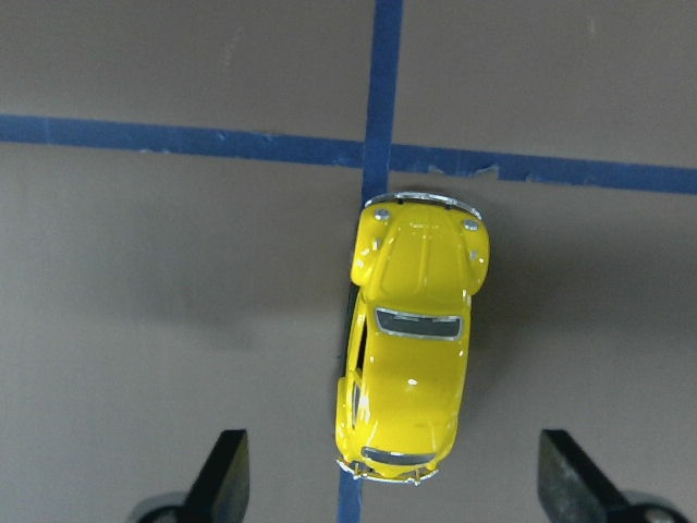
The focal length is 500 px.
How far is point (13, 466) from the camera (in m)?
0.21
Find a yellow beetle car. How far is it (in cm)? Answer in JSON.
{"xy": [419, 266], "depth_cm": 16.5}
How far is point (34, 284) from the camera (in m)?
0.20
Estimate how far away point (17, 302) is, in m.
0.20
